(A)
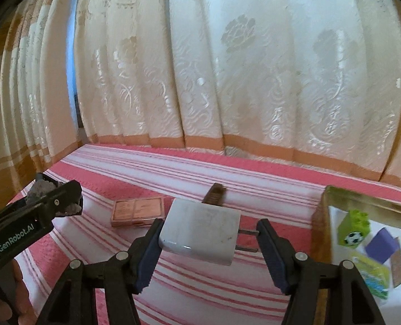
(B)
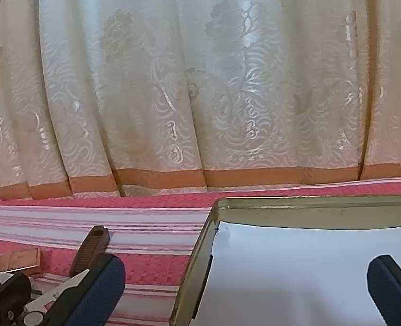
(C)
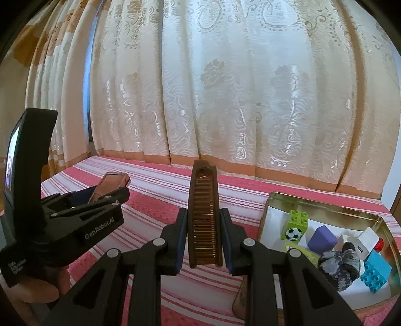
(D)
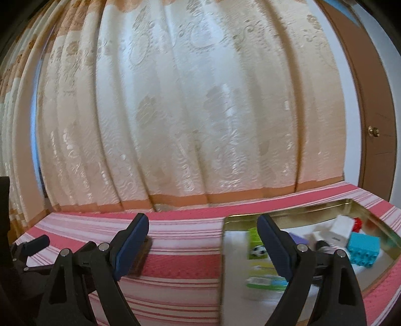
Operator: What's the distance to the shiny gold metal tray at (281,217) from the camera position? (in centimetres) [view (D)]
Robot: 24.4 cm
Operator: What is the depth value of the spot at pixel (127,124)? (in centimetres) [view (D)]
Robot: 35.9 cm
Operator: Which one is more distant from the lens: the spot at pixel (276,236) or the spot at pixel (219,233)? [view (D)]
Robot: The spot at pixel (219,233)
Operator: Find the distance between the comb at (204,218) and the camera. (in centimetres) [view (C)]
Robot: 11.2 cm
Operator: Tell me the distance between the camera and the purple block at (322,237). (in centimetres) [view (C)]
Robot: 15.3 cm
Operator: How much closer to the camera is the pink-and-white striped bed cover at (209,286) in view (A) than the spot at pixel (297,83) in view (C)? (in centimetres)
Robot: 12.3 cm
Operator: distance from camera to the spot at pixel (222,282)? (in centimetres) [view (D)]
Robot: 16.4 cm
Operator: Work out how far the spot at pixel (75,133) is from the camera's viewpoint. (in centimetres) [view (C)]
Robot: 44.4 cm
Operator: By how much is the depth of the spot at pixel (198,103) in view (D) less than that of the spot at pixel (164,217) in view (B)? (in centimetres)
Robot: 6.1 cm
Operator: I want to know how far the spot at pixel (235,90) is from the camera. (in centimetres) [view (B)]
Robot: 42.9 cm
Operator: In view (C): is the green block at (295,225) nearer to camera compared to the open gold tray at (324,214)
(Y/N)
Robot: Y
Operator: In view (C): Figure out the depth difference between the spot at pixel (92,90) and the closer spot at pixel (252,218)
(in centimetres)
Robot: 17.2 cm
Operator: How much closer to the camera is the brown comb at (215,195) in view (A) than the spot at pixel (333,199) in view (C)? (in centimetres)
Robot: 6.0 cm
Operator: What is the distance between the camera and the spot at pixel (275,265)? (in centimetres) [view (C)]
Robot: 6.2 cm
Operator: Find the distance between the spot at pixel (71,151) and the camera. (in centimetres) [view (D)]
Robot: 34.6 cm
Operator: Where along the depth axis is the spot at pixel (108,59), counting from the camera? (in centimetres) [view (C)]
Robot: 35.0 cm
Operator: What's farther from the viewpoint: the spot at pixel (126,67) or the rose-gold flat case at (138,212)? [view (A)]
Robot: The spot at pixel (126,67)
